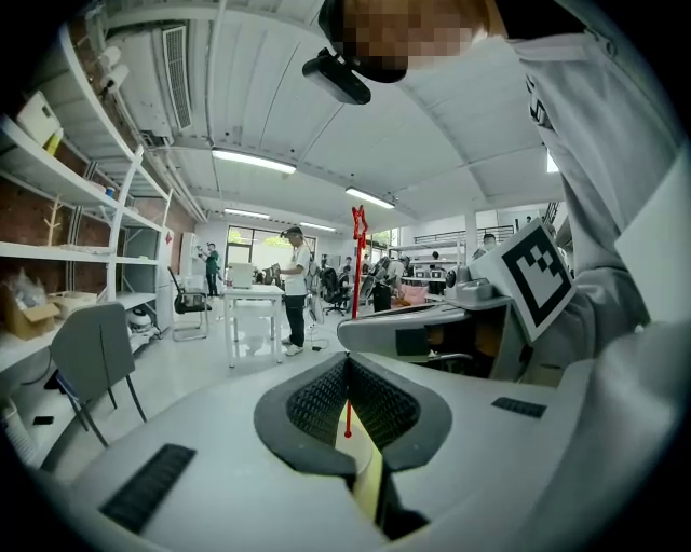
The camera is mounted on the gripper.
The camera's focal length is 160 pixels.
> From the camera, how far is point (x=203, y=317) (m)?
The camera is 2.67 m from point (x=203, y=317).
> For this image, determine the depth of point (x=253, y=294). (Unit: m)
Maybe 1.55 m.
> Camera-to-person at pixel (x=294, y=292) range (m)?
It's roughly 2.01 m from the lens.
